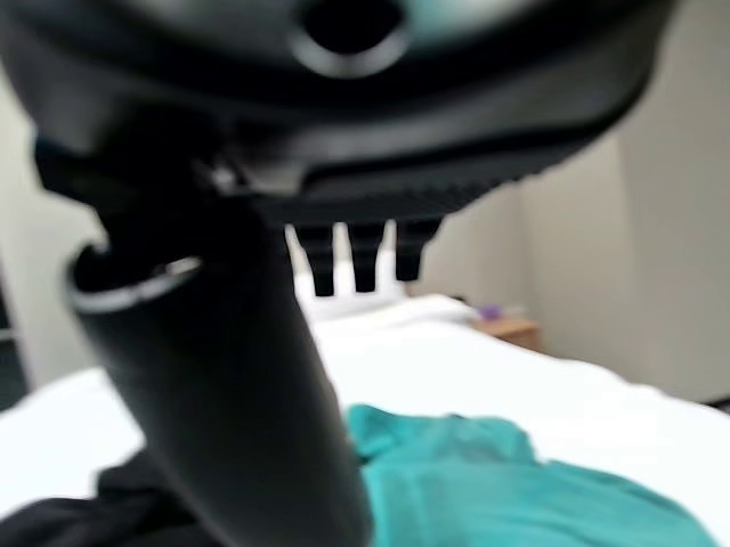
[request] Can you tell how far the spot at <486, 91> is from the camera in centimetres? Roughly is fine. Return JSON.
[reply] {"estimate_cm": 4}
[request] How far away from the viewer does the spot at <72, 465> sit in centimetres? Roughly is fine. Return JSON.
[reply] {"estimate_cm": 51}
[request] I need to know which of the spot at <422, 225> and the spot at <192, 456> is farther from the camera. Return JSON.
[reply] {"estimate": "spot at <422, 225>"}
[request] What's the spatial distance between the spot at <422, 225> and the spot at <192, 456> in centimetres? Roughly is fine. Return JSON.
[reply] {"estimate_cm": 8}
[request] What depth does the camera see the spot at <439, 182> at in centimetres? Roughly is fine. Return JSON.
[reply] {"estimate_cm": 6}
[request] Let me know the depth of the spot at <216, 424>. (Unit: centimetres) Roughly is fine. Return JSON.
[reply] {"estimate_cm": 6}
